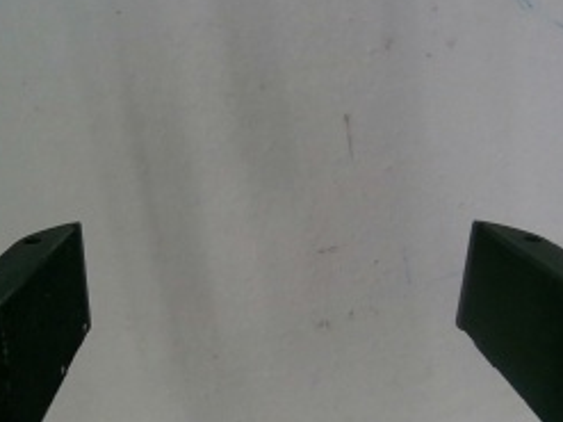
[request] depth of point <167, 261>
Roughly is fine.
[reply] 16 cm
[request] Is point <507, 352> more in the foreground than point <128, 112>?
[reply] yes
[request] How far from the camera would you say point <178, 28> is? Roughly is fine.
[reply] 15 cm
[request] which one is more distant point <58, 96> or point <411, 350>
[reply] point <411, 350>
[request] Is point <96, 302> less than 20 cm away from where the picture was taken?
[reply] yes
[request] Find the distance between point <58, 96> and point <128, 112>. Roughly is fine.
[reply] 2 cm
